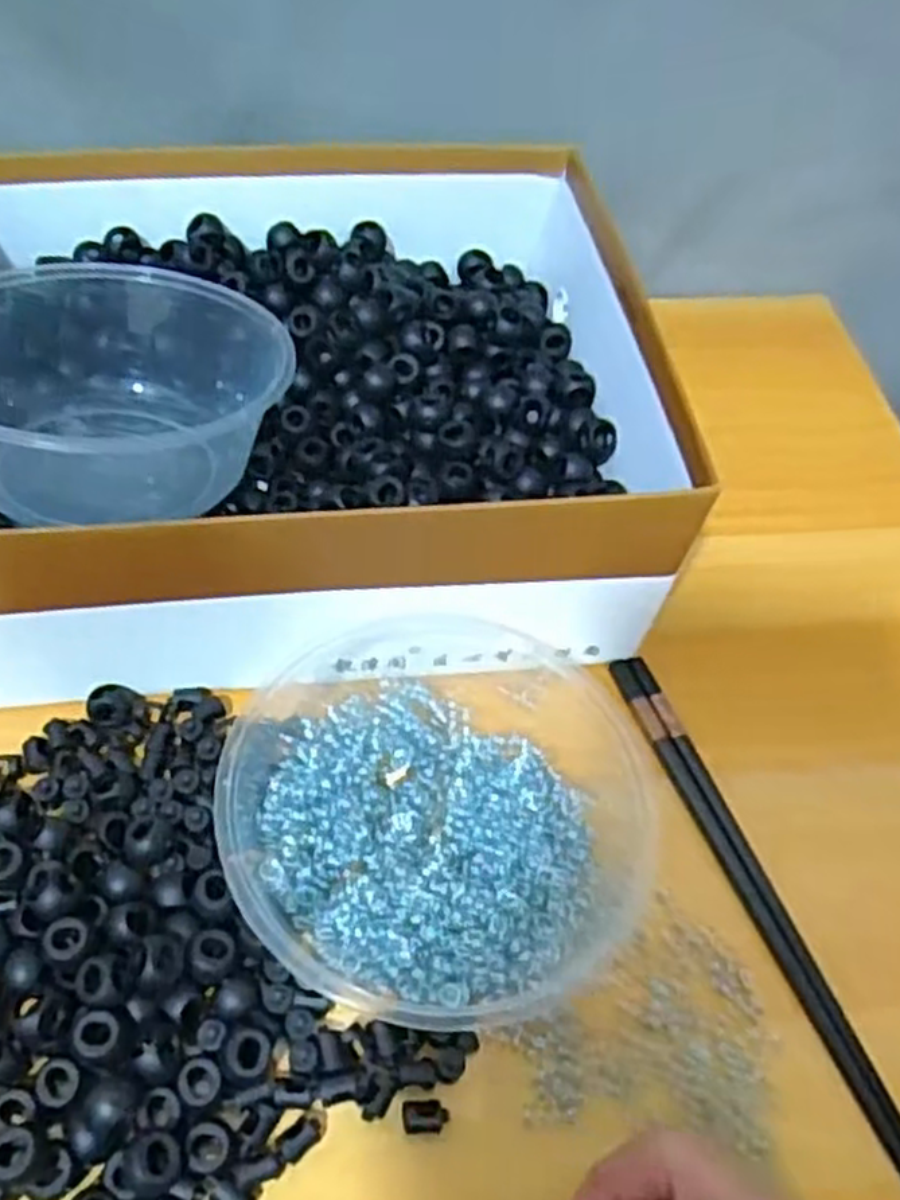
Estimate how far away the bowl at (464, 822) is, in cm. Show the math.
Edges: (214, 822), (659, 822)
Physical size ≈ 16.1 cm
Size in pixels = 659 - 214 = 445 px
Focal length ≈ 990 px
Distance from the camera = focal length * physical size / size in pixels = 990 * 16.1 / 445 = 35.8 cm
